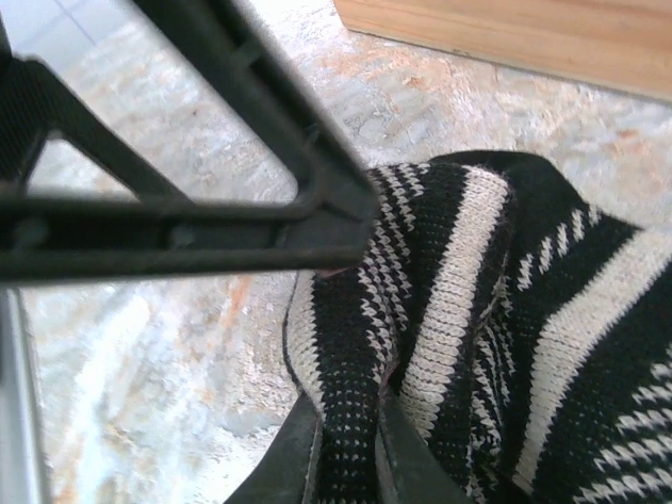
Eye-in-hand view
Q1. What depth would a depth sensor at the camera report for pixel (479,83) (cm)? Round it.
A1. 18 centimetres

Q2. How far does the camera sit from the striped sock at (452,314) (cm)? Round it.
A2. 9 centimetres

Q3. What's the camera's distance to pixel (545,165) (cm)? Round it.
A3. 12 centimetres

